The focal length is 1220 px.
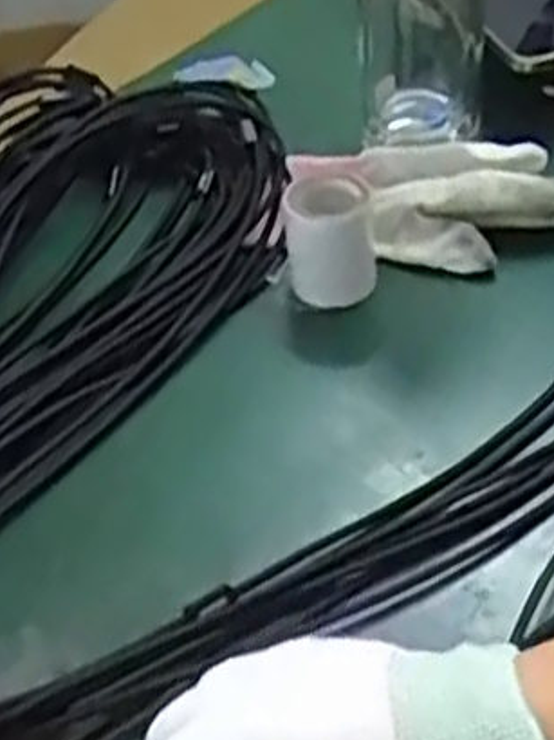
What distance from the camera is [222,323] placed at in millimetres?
551

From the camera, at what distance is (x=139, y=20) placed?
6.259 ft

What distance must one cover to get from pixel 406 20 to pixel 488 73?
52 millimetres

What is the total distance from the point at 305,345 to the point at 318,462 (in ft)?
0.202

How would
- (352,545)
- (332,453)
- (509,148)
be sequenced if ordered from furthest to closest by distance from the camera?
(509,148)
(332,453)
(352,545)

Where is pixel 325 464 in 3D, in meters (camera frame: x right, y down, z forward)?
(0.021, 0.040, 0.520)

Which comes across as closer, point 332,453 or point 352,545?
point 352,545

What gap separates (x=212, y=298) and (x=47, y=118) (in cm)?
19.8

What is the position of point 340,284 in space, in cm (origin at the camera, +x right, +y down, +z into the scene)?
(3.0, -4.0, 56.8)

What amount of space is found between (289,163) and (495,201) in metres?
0.113

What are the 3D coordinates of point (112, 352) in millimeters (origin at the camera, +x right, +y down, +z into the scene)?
(-74, -8, 555)

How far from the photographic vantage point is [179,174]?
26.24 inches

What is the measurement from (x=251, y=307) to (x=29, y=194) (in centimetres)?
14.4

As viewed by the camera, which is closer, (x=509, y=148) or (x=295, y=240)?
(x=295, y=240)

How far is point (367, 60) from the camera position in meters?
0.653

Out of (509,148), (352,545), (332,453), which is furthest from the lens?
(509,148)

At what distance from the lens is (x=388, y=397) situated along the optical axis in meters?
0.533

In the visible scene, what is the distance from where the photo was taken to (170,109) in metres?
0.655

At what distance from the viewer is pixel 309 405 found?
0.533 meters

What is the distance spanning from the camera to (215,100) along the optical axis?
671 millimetres

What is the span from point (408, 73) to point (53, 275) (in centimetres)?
21.9

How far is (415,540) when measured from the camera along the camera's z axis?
46.5 cm
